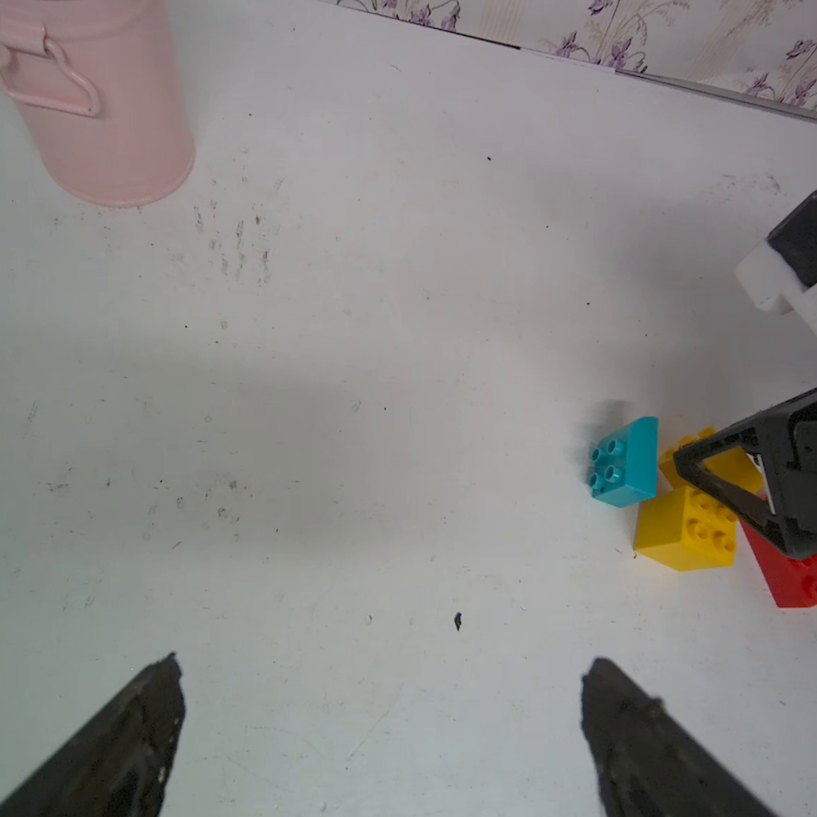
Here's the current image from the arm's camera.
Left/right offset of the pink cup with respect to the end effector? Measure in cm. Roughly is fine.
14 centimetres to the left.
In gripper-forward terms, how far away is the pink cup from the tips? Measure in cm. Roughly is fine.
22 centimetres in the pointing direction.
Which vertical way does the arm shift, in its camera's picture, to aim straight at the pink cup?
Nudge it up.
